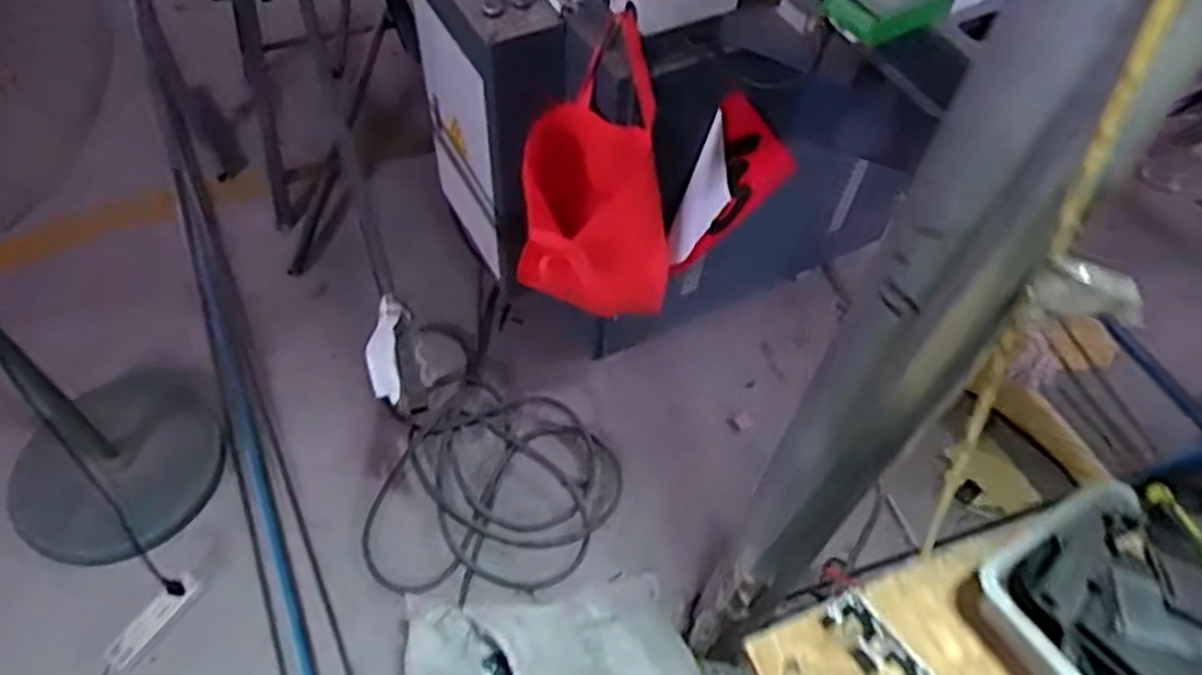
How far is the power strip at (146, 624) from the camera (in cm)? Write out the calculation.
Edge pixels: (192, 576), (103, 674)
True size ≈ 26.0 cm
Apparent size = √((192 − 103)² + (674 − 576)²) = 132 px
Focal length ≈ 810 px
Depth = focal length × true size ÷ apparent size = 810 × 26.0 ÷ 132 = 159.5 cm
